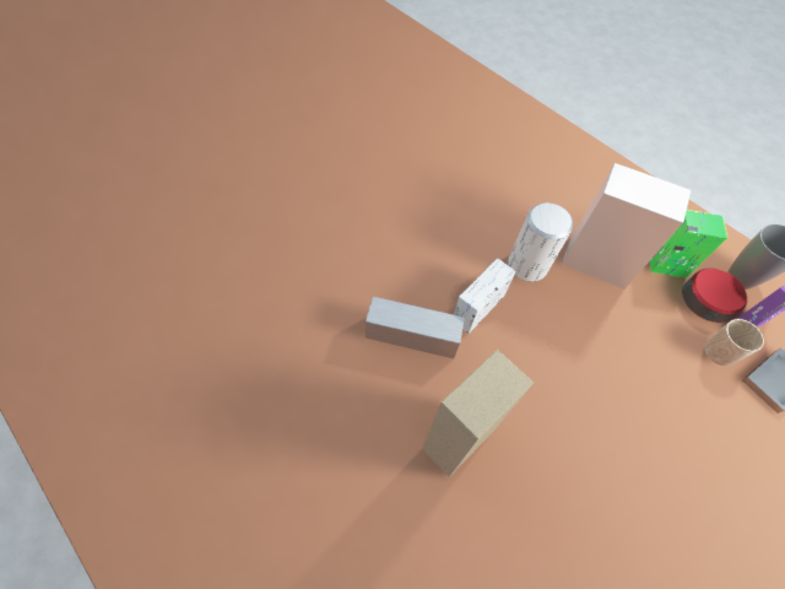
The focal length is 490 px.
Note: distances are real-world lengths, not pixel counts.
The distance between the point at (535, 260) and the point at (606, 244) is 10.9 centimetres.
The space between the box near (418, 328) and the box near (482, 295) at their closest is 1.1 centimetres.
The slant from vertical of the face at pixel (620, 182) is 90°.
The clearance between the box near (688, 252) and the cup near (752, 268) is 5.8 centimetres.
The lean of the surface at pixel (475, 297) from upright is 89°.
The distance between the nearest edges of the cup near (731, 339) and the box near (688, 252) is 10.8 centimetres.
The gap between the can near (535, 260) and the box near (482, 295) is 4.2 centimetres.
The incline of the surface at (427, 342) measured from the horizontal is 90°.
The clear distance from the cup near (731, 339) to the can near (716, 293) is 2.5 centimetres.
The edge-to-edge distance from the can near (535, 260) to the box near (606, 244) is 2.5 centimetres.
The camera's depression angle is 59°.
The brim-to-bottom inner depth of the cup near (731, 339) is 5.6 centimetres.
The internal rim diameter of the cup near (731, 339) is 4.8 centimetres.
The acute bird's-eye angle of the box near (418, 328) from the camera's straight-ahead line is 81°.
